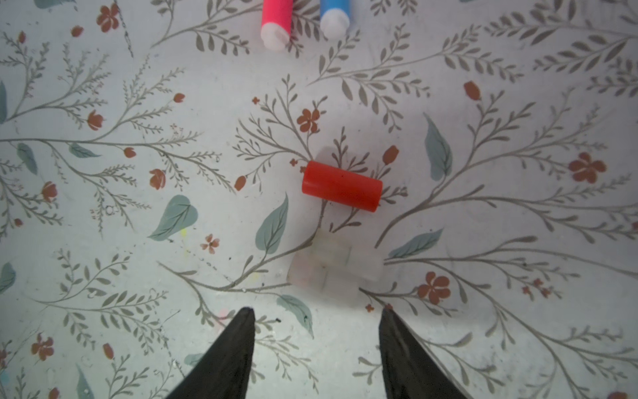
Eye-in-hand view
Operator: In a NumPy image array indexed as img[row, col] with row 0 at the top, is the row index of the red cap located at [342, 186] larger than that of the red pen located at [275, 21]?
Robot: yes
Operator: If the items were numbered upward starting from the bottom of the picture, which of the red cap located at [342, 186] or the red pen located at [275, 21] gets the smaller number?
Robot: the red cap
